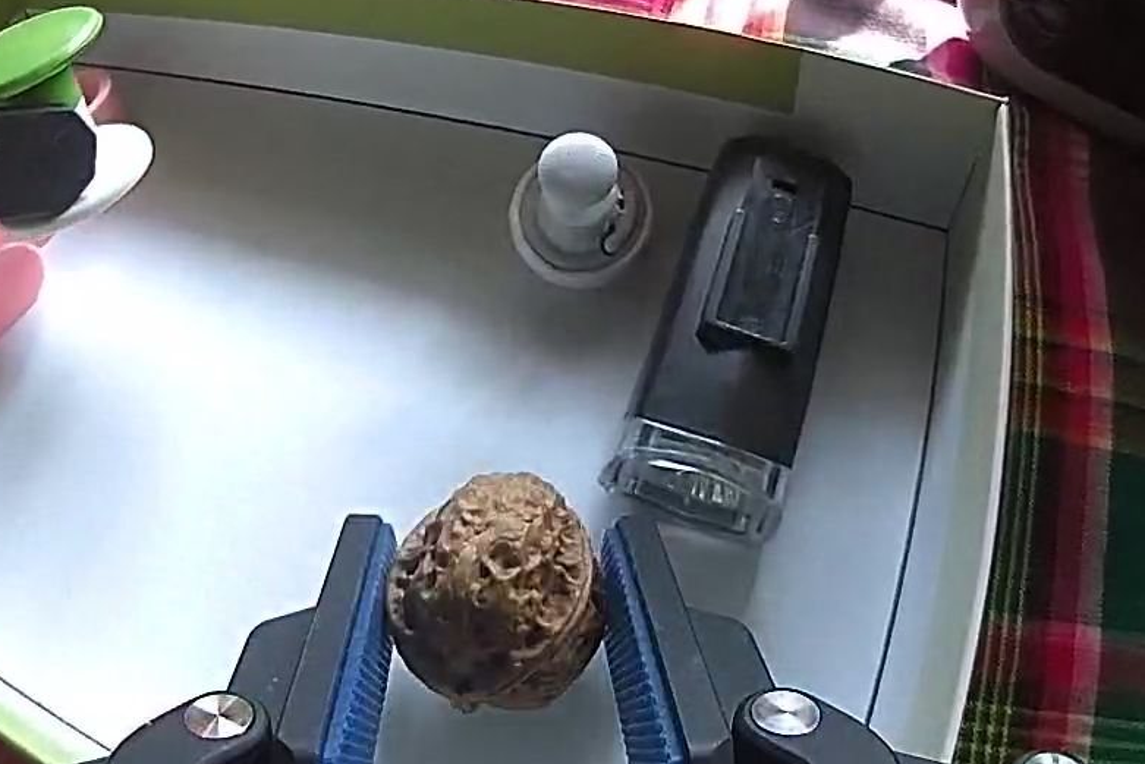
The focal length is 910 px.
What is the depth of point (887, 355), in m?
0.147
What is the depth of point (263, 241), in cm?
18.0
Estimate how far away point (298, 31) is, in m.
0.186
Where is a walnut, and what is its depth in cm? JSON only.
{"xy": [493, 613], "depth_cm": 10.2}
